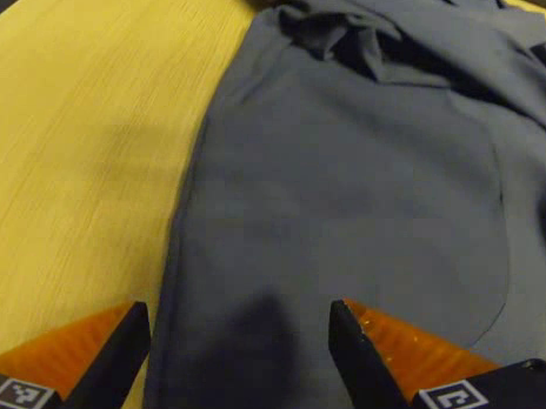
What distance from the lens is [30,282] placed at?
17.9cm

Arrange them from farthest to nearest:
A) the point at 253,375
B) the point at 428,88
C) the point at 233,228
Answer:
1. the point at 428,88
2. the point at 233,228
3. the point at 253,375

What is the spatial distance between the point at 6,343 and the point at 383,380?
18.8cm

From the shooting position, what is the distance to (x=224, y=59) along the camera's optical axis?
291 mm

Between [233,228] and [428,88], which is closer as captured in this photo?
[233,228]

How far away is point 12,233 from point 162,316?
11.2 cm

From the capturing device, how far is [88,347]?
103 mm

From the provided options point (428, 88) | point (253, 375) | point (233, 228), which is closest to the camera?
point (253, 375)

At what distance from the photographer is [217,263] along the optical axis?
197 mm

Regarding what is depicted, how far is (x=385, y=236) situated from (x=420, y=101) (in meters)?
0.140

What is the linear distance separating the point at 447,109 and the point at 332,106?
100 mm

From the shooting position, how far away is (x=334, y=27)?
0.276m

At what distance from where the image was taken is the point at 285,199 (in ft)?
0.730

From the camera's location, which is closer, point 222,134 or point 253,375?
point 253,375

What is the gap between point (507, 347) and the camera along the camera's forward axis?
0.591ft

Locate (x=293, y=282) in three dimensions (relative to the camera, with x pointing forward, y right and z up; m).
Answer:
(0.196, 0.011, -0.047)

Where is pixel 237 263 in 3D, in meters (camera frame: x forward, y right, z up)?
(0.198, -0.019, -0.036)

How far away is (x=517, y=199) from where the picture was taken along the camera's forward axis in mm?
237

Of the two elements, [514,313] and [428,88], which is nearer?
[514,313]

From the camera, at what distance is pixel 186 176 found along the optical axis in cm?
22.5

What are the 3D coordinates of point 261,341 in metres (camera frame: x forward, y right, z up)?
(0.177, -0.004, -0.078)

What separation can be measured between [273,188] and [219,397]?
0.138 meters

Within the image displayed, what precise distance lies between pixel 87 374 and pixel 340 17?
0.308 m
